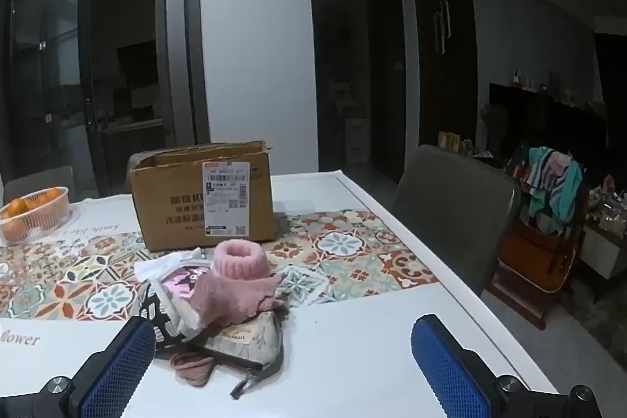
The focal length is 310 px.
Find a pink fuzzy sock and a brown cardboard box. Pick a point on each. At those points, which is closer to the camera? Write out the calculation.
Pink fuzzy sock: pixel (223, 301), depth ≈ 30.8 cm
Brown cardboard box: pixel (167, 182), depth ≈ 46.9 cm
Comparison: 30.8 < 46.9
Closer to the camera: pink fuzzy sock
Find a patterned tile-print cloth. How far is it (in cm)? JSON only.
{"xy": [335, 255], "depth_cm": 48.1}
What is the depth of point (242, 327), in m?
0.314
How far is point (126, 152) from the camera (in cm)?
334.6
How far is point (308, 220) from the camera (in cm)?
60.8
